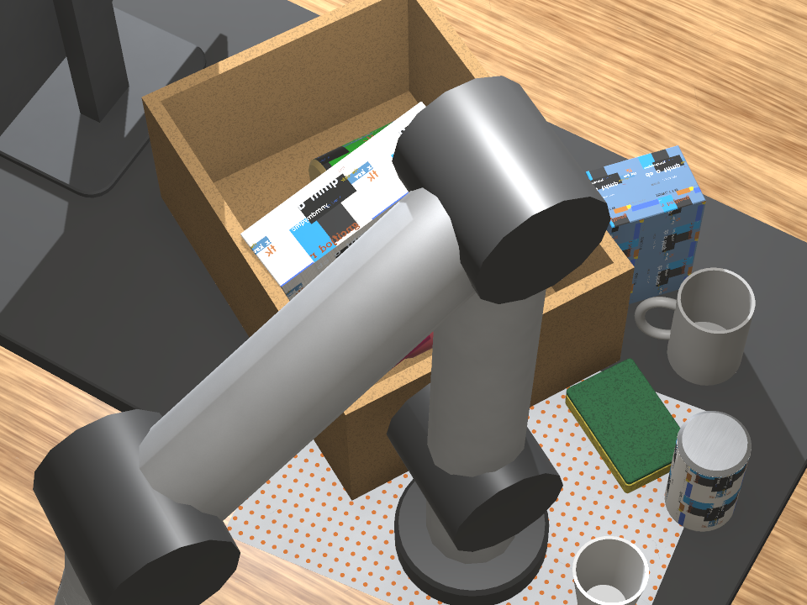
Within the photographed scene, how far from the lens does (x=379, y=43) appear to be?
2095 millimetres

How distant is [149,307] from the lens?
6.754 feet

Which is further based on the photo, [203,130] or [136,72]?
[136,72]

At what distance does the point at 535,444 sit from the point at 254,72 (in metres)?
0.505

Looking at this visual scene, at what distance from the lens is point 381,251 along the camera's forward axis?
142.0cm

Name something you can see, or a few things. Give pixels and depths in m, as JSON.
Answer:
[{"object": "can", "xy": [707, 470], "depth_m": 1.822}, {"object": "box", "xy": [653, 218], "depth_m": 1.928}]

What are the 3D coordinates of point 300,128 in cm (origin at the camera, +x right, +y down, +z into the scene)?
(-10.6, -17.9, 213.9)

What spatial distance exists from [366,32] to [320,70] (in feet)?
0.195

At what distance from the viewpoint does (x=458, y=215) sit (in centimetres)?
140.1

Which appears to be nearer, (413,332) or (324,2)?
(413,332)

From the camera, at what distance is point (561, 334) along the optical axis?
190.4 cm

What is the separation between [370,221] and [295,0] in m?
1.669

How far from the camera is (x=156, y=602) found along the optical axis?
57.43 inches

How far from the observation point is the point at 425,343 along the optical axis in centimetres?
198.7

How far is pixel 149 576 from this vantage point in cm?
141.9

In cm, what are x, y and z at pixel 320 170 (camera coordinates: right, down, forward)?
(-8.2, -13.0, 205.2)

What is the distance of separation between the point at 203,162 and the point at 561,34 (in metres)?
1.452

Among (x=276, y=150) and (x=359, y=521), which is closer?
(x=359, y=521)
